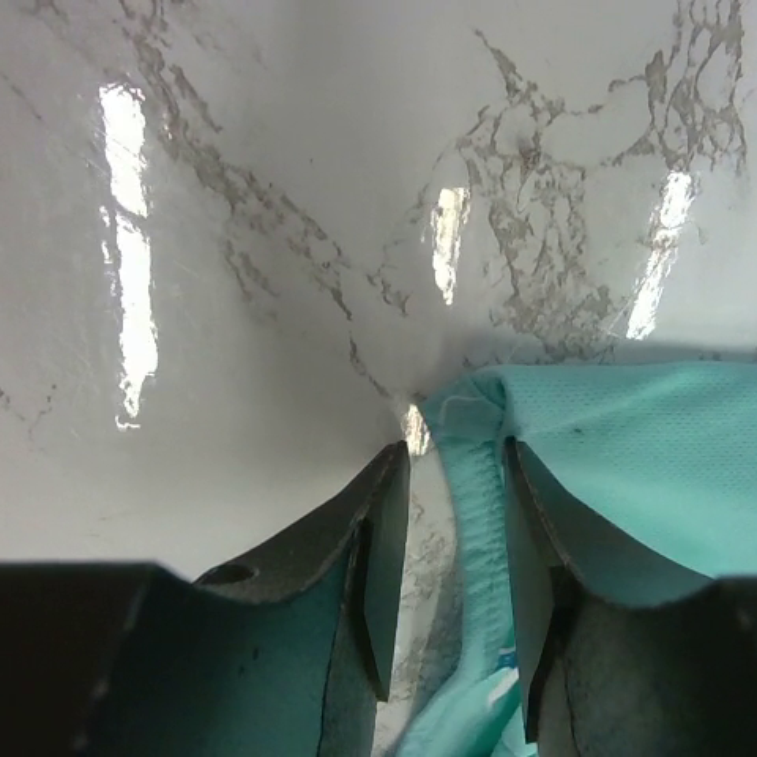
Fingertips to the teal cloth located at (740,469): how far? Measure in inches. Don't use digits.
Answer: three inches
